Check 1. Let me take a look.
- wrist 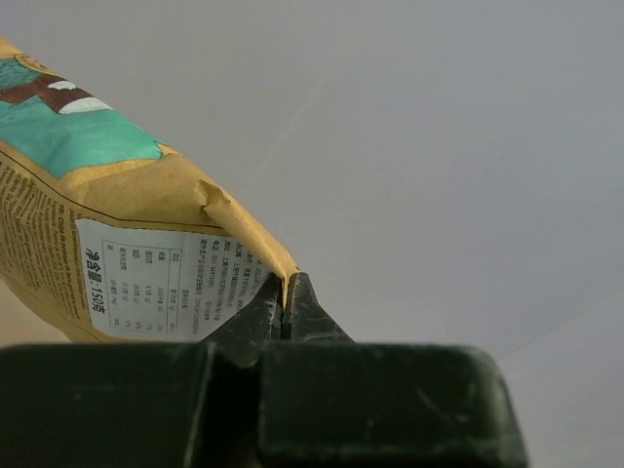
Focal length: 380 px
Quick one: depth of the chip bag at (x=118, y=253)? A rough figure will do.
about 14 cm
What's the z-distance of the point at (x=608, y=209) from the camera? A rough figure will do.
about 65 cm
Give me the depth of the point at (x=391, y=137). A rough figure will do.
about 52 cm
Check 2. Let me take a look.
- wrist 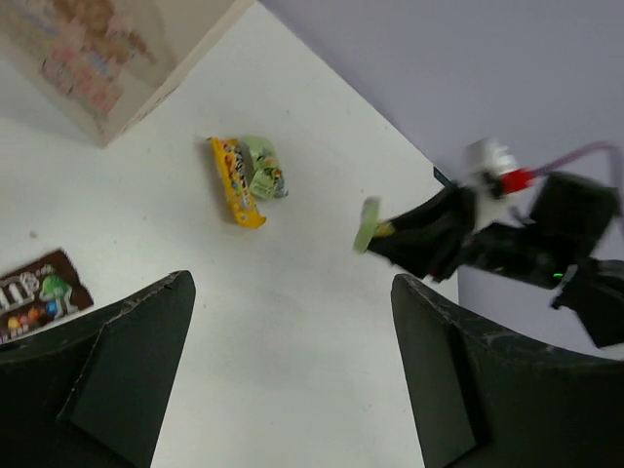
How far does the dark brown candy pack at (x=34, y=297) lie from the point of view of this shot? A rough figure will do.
about 32 cm
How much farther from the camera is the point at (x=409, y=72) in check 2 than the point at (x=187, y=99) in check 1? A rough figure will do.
27 cm
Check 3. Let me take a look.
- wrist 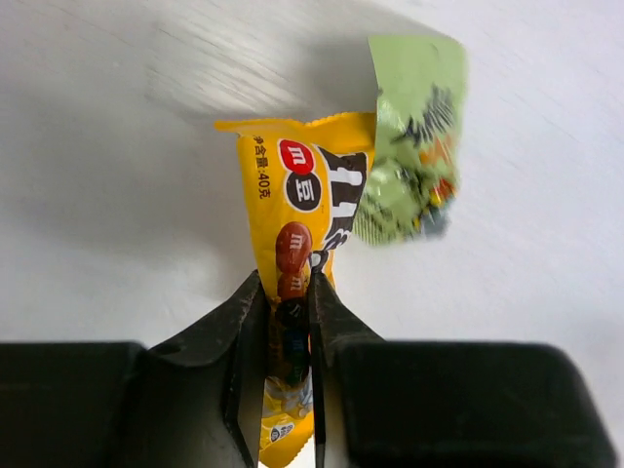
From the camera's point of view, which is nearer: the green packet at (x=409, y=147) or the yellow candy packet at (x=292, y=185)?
the yellow candy packet
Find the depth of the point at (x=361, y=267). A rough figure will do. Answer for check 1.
about 70 cm
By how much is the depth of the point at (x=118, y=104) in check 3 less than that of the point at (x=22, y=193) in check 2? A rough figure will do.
20 cm
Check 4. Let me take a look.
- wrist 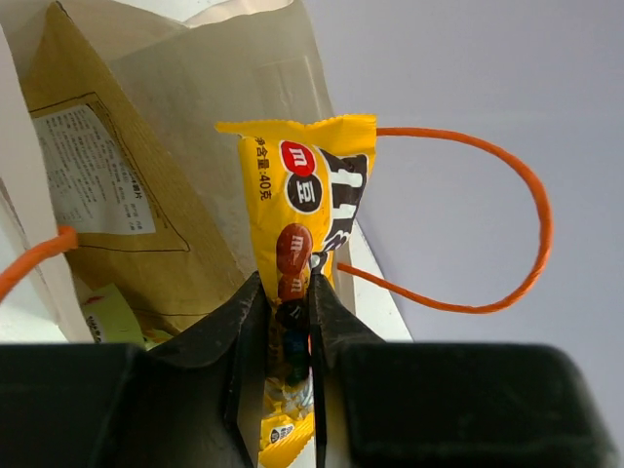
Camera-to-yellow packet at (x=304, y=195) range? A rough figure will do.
about 12 cm
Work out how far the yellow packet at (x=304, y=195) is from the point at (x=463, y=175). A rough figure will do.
about 39 cm
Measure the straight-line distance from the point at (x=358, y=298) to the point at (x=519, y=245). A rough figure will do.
about 30 cm
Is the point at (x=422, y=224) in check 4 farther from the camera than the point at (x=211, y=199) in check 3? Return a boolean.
true
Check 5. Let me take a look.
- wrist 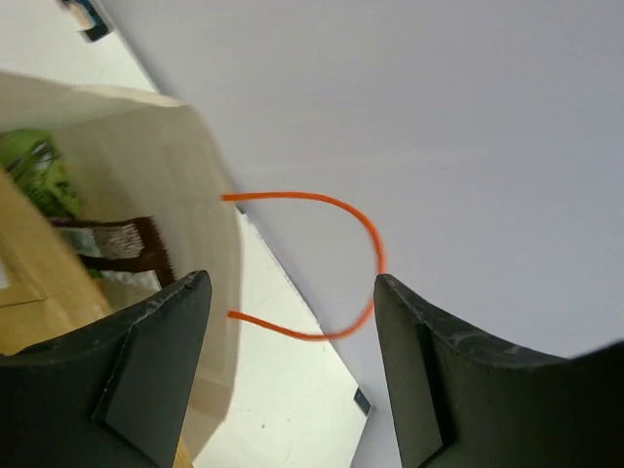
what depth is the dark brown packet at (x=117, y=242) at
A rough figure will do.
about 26 cm
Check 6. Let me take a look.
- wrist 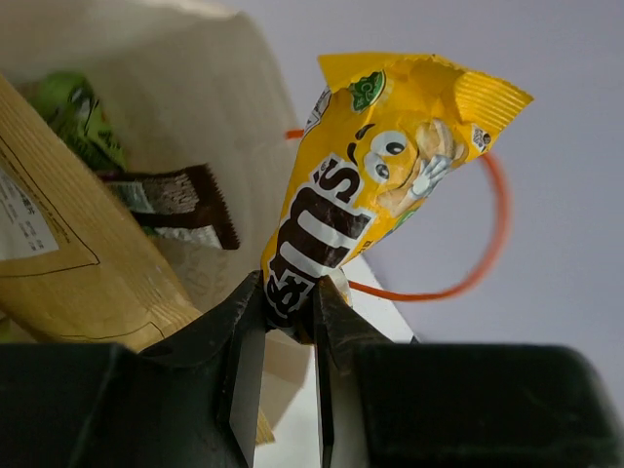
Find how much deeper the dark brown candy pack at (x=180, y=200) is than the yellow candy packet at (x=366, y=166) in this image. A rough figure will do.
about 11 cm
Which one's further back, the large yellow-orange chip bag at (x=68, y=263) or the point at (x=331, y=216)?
the large yellow-orange chip bag at (x=68, y=263)
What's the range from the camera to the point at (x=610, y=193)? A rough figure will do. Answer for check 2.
about 35 cm
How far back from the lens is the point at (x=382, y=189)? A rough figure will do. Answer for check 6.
about 12 cm
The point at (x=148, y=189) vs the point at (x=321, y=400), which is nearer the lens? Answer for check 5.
the point at (x=148, y=189)
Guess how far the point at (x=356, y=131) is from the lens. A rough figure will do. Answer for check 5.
about 40 cm
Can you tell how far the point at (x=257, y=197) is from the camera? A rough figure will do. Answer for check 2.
about 54 cm
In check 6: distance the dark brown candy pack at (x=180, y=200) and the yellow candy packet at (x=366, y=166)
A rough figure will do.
about 15 cm
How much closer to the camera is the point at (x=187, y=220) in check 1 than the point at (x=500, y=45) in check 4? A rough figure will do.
19 cm
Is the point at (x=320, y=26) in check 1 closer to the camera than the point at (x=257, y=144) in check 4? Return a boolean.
false
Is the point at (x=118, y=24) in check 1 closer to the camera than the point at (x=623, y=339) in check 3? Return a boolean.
false
